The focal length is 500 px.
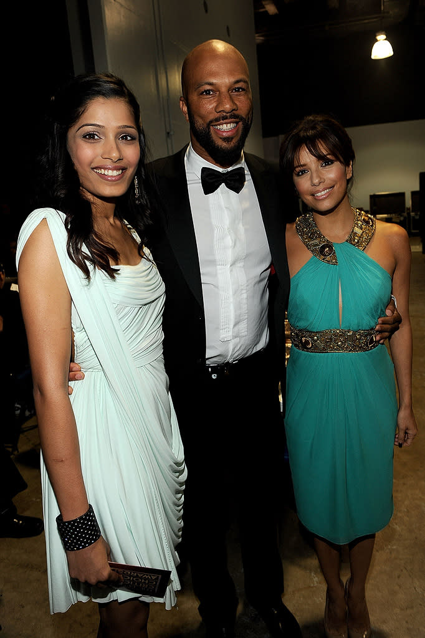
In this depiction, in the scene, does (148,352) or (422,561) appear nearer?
(148,352)

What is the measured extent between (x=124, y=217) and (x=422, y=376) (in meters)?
3.82

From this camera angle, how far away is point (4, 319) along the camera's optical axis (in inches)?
143

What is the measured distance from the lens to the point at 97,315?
4.11ft

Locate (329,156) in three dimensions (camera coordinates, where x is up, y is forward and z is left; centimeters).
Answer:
(56, 173, -40)

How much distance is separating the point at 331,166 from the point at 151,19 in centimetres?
309

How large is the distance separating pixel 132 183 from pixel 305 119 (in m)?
0.67

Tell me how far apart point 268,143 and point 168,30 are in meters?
11.0

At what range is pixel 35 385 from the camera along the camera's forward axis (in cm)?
120

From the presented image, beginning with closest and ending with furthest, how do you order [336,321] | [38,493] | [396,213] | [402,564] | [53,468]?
1. [53,468]
2. [336,321]
3. [402,564]
4. [38,493]
5. [396,213]

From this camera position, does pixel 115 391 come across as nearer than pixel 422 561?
Yes

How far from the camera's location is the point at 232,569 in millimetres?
2330

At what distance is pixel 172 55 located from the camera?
4492 mm

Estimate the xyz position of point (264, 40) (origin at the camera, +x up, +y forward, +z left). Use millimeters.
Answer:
(6050, 10906, -1129)

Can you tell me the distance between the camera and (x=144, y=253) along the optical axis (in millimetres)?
1524

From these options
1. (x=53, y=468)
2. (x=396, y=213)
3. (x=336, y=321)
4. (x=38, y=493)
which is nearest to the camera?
(x=53, y=468)

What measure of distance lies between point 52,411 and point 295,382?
3.09 ft

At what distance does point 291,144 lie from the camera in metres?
1.75

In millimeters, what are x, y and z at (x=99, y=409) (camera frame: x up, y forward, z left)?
(-236, 1306, 294)

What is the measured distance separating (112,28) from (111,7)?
125 millimetres

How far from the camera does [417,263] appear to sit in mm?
10906

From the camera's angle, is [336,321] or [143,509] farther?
[336,321]

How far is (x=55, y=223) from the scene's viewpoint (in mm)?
1202
